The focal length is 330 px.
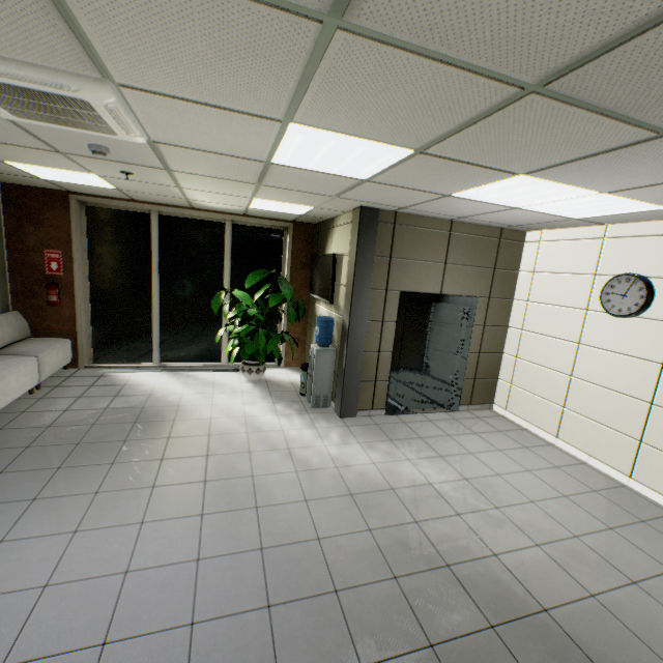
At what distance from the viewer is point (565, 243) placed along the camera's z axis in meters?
5.11

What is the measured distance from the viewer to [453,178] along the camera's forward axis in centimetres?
308

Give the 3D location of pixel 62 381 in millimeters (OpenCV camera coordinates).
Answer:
(-4714, 881, 5812)

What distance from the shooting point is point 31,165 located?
412 cm

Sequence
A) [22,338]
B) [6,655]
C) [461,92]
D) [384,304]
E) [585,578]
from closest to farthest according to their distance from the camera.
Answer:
[461,92]
[6,655]
[585,578]
[384,304]
[22,338]

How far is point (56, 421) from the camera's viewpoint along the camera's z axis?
178 inches

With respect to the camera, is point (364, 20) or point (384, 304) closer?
point (364, 20)

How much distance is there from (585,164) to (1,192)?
8215 millimetres

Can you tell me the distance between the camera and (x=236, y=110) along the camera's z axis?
211cm

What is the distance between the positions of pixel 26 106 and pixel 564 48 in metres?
3.05

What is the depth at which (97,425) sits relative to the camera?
4.50 m

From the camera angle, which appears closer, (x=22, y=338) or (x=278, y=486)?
(x=278, y=486)

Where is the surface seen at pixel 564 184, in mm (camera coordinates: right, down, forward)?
(2105, -1327, 3000)

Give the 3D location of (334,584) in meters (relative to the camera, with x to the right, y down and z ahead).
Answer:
(0.02, 1.94, 2.54)

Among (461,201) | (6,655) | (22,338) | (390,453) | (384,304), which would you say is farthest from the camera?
(22,338)

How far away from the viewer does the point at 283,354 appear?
25.2 feet

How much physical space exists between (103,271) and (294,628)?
22.2ft

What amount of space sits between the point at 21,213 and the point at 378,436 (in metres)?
7.14

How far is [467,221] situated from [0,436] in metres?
7.00

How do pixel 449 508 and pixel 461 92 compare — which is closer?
pixel 461 92

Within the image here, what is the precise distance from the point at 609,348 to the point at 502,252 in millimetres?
2165

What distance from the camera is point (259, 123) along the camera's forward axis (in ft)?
7.38

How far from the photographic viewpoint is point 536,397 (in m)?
5.50
